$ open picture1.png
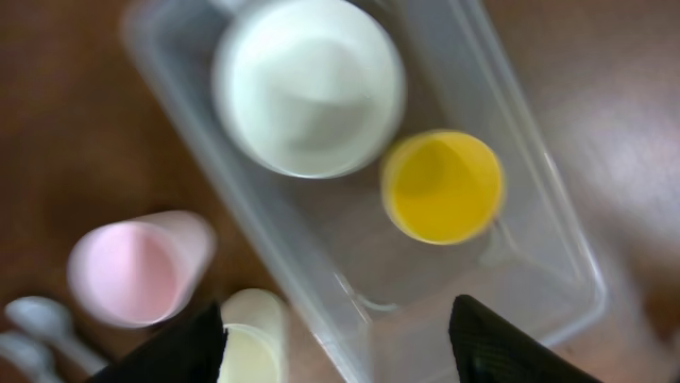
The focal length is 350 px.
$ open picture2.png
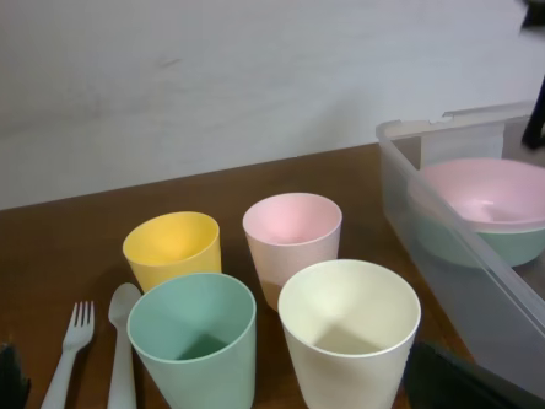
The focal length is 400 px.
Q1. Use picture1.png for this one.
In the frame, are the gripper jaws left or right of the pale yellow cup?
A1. Left

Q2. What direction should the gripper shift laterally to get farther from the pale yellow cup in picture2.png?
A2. Right

